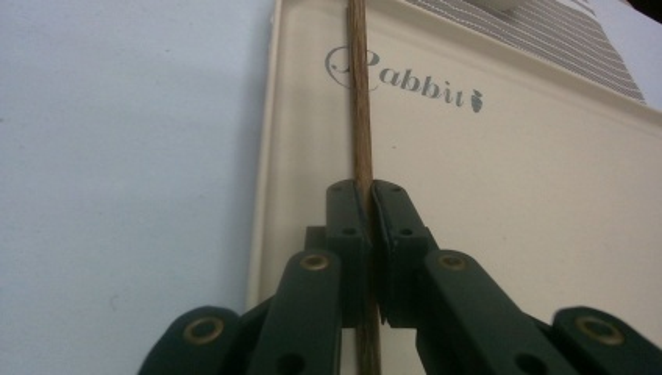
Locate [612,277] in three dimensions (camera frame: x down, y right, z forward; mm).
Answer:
(50, 155, 185)

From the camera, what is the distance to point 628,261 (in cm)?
19.7

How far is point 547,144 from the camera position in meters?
0.215

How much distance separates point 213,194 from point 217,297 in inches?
1.35

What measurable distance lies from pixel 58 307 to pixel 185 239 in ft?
0.113

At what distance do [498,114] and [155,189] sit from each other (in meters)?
0.192

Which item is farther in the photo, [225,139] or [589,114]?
[589,114]

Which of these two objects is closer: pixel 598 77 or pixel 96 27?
pixel 96 27

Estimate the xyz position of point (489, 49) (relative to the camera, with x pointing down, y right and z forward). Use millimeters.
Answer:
(-92, 105, 224)

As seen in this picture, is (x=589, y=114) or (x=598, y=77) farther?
(x=598, y=77)

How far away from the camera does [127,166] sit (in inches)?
4.28

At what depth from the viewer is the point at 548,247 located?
0.174 m

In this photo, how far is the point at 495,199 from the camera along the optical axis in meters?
0.172

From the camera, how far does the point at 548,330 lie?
59 millimetres

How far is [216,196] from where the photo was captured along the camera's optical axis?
0.380 feet

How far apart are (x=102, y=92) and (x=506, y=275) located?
0.587 feet

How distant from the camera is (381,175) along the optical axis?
0.147 m

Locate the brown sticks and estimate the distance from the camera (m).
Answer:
(359, 117), 0.144 m
